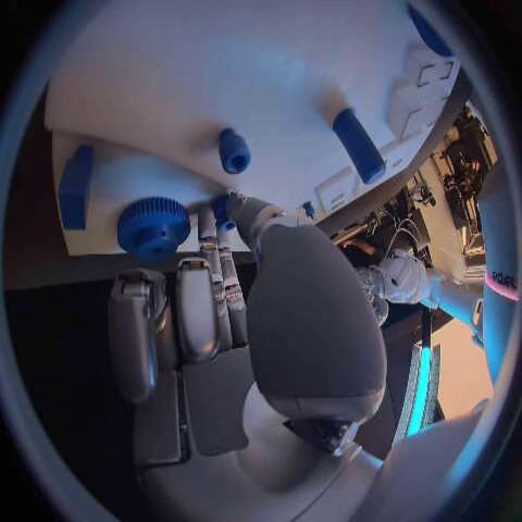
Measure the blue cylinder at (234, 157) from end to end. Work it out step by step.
Actual span ≈ 1.7 cm
Opposite edges: (234, 131), (234, 173)
Span in the image = 173 - 131 = 42 px
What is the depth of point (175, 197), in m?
0.090
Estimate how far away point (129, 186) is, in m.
0.062
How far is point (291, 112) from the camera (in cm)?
5.9
